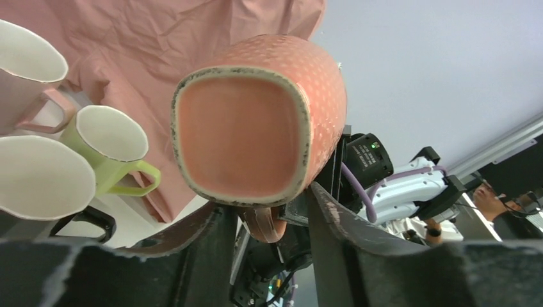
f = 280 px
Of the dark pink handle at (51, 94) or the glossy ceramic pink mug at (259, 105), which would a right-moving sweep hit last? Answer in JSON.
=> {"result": "the glossy ceramic pink mug"}
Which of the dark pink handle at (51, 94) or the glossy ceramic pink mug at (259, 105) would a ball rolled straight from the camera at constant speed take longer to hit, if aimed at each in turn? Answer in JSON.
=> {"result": "the dark pink handle"}
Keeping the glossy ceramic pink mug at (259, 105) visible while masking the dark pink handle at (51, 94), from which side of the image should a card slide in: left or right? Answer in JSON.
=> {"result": "left"}
